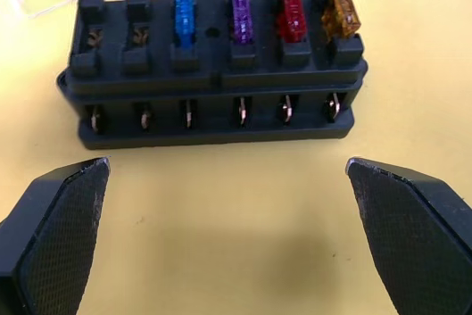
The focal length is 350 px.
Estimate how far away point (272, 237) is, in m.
0.11
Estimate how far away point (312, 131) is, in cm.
12.0
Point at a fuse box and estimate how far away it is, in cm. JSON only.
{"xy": [213, 62], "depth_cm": 10.8}
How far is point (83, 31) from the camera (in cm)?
11.6
